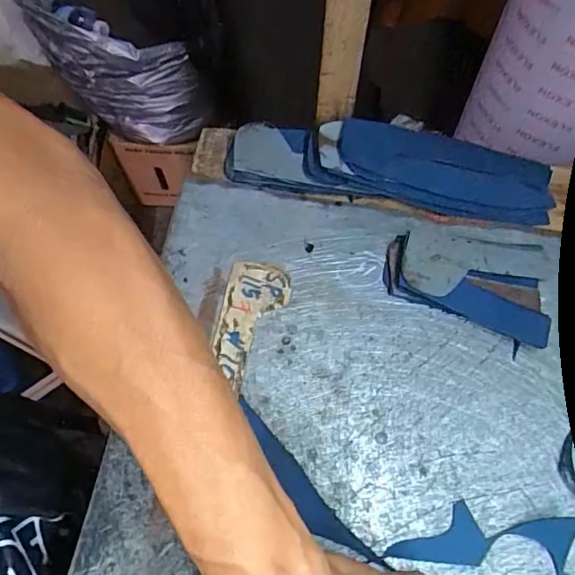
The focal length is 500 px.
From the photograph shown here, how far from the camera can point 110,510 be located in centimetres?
37.1

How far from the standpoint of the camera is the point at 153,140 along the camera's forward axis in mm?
1328

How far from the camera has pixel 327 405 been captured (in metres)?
0.416

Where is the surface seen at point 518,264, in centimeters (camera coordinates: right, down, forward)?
(21.4, -2.2, 46.8)

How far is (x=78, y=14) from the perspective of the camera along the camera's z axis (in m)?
1.058

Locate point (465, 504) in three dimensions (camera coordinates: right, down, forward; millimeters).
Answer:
(136, 166, 387)

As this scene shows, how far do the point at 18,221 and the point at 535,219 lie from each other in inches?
18.29

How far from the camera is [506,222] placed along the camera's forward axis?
1.628 feet

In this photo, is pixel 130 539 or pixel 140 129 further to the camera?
pixel 140 129

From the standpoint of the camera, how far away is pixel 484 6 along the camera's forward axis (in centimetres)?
110.6

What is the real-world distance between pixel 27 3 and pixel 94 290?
3.797 feet

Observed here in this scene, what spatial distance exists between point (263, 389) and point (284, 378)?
0.020m

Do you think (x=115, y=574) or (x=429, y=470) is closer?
(x=115, y=574)

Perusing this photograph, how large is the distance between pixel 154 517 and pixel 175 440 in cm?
18.4

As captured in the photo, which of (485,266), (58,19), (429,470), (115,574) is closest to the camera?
(115,574)

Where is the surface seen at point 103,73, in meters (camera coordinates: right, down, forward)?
(-0.424, -0.494, 1.163)

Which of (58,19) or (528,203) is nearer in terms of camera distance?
(528,203)

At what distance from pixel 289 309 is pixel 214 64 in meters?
0.974

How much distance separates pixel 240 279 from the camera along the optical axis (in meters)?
0.461

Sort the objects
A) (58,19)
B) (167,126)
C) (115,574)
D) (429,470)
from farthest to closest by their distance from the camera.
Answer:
(167,126) > (58,19) > (429,470) > (115,574)

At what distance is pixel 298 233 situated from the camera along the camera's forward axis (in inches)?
19.10

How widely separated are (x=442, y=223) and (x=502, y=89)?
16.56 inches

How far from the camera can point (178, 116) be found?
1288 mm
